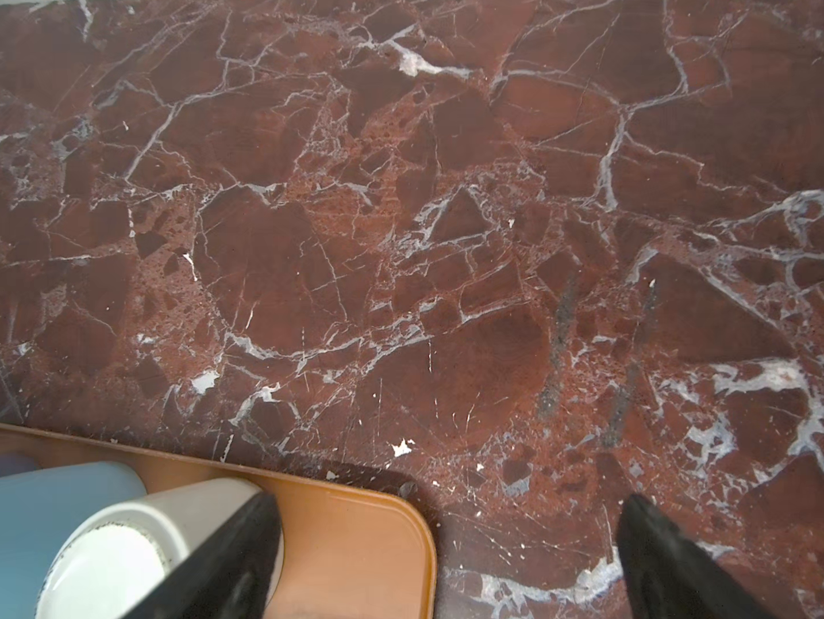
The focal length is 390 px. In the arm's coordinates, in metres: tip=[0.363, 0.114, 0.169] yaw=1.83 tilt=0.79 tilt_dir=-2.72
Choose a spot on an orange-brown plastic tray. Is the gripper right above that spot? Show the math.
Orange-brown plastic tray: at (359, 580)
Spot straight below the gripper: (480, 457)
Offset right in the picture ~ -0.075 m
Offset up in the picture ~ -0.064 m
Picture right, in the arm's axes = (cos(yaw), sin(yaw)) = (cos(1.83), sin(1.83)) = (-0.256, 0.967)
Picture up, in the arm's axes = (-sin(yaw), cos(yaw)) = (-0.967, -0.256)
Move = offset right * picture right + offset up * picture up = -0.075 * (-0.256, 0.967) + (-0.064) * (-0.967, -0.256) = (0.081, -0.056) m
Goal = tip + move = (0.363, 0.114) + (0.081, -0.056) = (0.444, 0.058) m
Distance to move = sqrt(0.081**2 + (-0.056)**2) = 0.098 m
Lined up (within 0.02 m)? 0.098 >= 0.02, so no
